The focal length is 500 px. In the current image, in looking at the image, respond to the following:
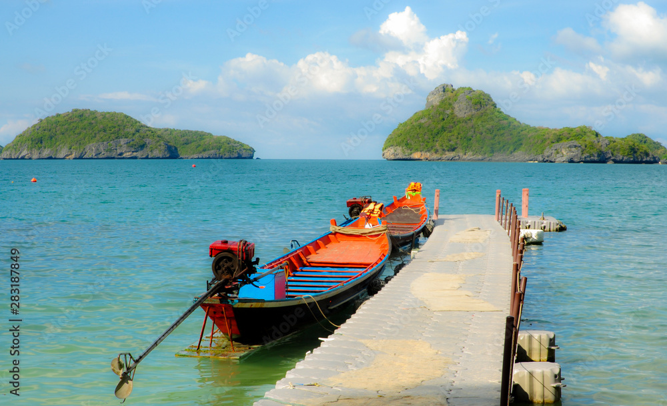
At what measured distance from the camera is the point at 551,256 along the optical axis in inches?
784

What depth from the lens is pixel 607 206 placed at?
135 ft

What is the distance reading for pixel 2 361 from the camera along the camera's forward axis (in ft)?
31.6

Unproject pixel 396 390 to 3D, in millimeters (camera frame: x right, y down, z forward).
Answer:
(763, 2265, 6113)

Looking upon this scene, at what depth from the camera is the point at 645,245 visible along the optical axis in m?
21.9

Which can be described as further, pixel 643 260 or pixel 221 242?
pixel 643 260

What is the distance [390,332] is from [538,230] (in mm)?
16338

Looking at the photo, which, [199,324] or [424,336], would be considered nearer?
[424,336]

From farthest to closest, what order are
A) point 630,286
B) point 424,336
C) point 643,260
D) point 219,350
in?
point 643,260
point 630,286
point 219,350
point 424,336

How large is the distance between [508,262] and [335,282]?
522 cm

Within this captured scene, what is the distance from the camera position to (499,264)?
14180mm

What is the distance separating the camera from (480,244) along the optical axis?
58.1 feet

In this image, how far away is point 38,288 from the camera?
47.5ft

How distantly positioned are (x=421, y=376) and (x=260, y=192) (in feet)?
170

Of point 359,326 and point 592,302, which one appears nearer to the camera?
point 359,326

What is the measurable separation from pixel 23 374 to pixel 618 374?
10534mm

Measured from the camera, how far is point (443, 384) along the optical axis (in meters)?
6.28

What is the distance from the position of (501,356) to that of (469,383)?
3.74ft

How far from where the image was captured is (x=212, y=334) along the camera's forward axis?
9656 mm

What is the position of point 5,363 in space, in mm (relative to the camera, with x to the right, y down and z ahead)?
(-6206, 3031, 9539)

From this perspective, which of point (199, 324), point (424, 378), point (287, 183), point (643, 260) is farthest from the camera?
point (287, 183)

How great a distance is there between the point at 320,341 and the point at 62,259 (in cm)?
1234

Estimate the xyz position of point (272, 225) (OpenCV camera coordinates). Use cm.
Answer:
(-352, 129, 2911)
